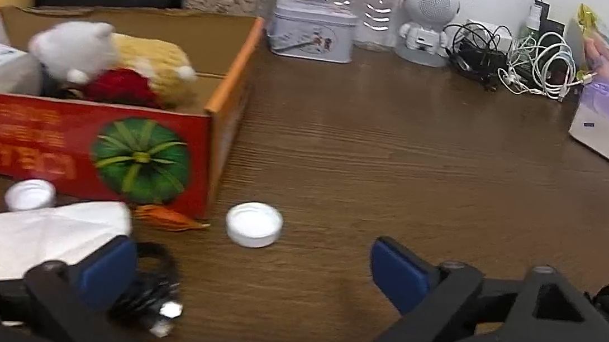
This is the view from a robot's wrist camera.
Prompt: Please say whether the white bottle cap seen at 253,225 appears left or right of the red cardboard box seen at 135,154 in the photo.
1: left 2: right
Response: 2: right

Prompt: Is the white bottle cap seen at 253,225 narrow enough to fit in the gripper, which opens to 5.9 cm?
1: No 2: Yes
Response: 2: Yes

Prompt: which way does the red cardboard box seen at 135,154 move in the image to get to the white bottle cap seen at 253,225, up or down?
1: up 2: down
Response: 2: down

